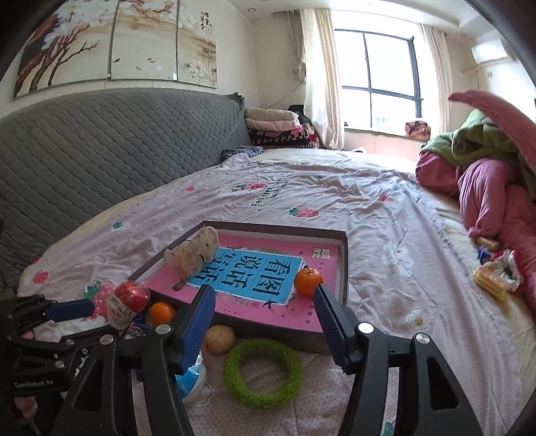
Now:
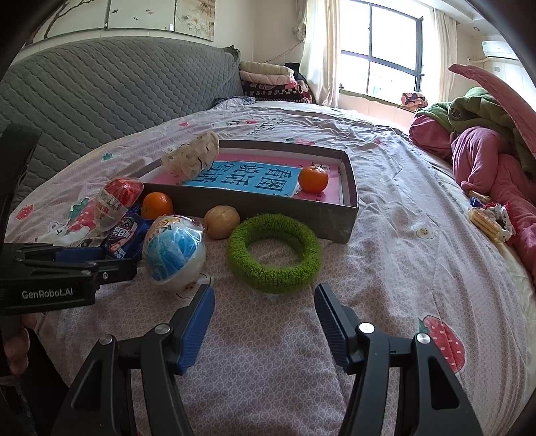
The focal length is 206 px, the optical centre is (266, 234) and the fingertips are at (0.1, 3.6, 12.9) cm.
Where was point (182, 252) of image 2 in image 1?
[185, 386]
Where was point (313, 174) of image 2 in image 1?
[306, 281]
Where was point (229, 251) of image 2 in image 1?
[224, 373]
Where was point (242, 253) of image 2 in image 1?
[234, 379]
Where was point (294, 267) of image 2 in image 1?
[274, 394]
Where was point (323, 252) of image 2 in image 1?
[307, 369]
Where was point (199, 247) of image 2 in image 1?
[199, 375]
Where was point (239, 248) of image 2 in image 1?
[232, 373]
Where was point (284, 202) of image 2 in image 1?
[273, 328]
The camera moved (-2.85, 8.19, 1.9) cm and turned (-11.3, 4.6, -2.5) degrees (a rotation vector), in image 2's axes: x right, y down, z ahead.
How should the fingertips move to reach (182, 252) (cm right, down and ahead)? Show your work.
In image 1: (185, 386)
Lens distortion: too large to triangulate
Depth ≈ 12.1 cm
Right of the camera ≈ -5.2 cm
Down from the camera ≈ 1.1 cm
Offset = (right, down, depth) − fingertips = (-5.2, 1.1, 12.1) − (0.1, 3.6, 12.9) = (-5.3, -2.5, -0.8) cm
Would closing now pinch that exact spot? no
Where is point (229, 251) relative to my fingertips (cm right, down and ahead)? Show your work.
In image 1: (224, 373)
Lens distortion: too large to triangulate
Depth ≈ 15.5 cm
Right of the camera = (x − centre x) × depth / focal length = (229 − 266) × 15.5 / 206 = -2.8 cm
Down from the camera = (y − centre y) × depth / focal length = (251 − 234) × 15.5 / 206 = 1.3 cm
Offset = (right, down, depth) − fingertips = (-2.8, 1.3, 15.5) − (0.1, 3.6, 12.9) = (-2.9, -2.3, 2.6) cm
Would closing now pinch that exact spot? no
